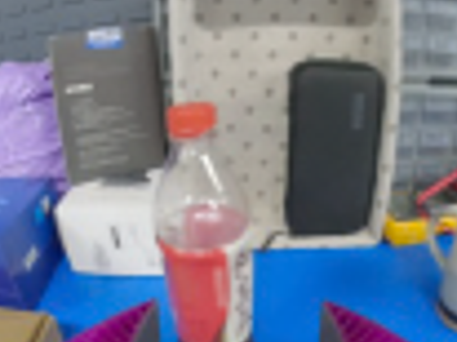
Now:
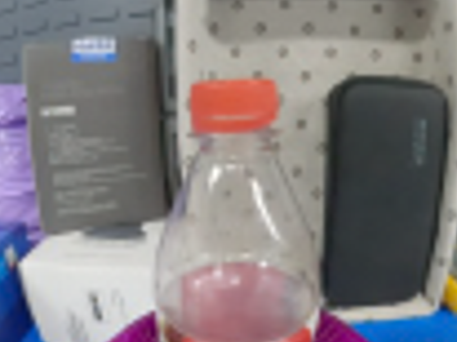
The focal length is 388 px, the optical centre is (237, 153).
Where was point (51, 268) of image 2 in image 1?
[80, 211]
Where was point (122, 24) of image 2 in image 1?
[122, 2]
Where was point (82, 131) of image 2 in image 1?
[98, 102]
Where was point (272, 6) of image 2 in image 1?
[246, 0]
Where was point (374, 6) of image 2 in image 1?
out of view
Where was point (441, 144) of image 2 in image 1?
[376, 113]
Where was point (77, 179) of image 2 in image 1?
[96, 140]
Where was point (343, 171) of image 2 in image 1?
[298, 132]
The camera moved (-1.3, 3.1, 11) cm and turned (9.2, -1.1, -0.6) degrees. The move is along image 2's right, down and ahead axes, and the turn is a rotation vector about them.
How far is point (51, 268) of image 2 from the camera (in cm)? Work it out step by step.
Same point in image 1: (80, 211)
Lens distortion: too large to triangulate
Estimated depth: about 29.2 cm
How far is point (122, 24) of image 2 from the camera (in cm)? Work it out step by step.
Same point in image 1: (122, 2)
Lens distortion: too large to triangulate
Estimated depth: about 55.3 cm
